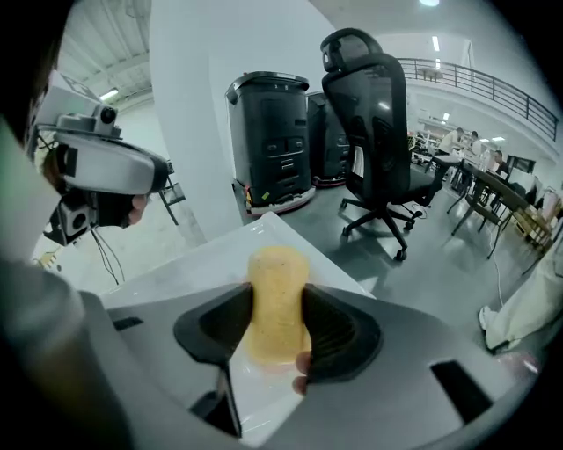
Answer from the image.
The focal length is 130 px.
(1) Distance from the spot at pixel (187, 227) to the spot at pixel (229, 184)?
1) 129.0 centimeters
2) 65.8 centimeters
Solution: 1) 129.0 centimeters
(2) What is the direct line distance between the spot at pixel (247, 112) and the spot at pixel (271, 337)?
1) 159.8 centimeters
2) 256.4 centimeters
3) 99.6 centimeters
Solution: 3) 99.6 centimeters
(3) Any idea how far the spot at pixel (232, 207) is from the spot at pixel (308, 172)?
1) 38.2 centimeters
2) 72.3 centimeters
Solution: 2) 72.3 centimeters
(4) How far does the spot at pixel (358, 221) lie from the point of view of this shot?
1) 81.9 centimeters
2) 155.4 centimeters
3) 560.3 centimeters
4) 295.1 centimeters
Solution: 1) 81.9 centimeters
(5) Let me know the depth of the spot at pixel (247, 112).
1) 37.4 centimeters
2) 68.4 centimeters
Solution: 2) 68.4 centimeters
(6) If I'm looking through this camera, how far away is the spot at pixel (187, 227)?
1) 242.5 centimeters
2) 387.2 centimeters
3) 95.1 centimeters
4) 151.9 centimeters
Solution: 4) 151.9 centimeters
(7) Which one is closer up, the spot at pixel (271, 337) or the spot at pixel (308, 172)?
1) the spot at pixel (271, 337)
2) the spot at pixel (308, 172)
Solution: 1) the spot at pixel (271, 337)
